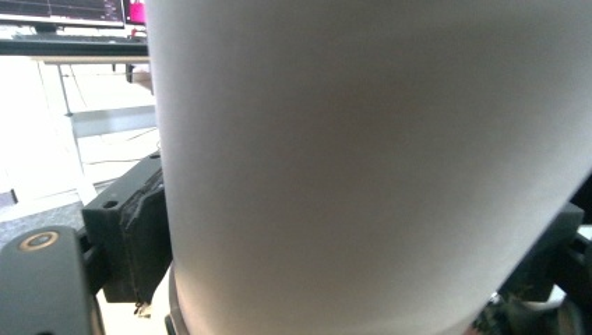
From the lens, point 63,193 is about 1.530 metres away.
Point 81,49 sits 0.918 metres from the camera.
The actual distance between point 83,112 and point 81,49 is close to 0.719 metres.
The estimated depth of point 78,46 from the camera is 0.911 metres.
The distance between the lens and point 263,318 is 0.064 metres.
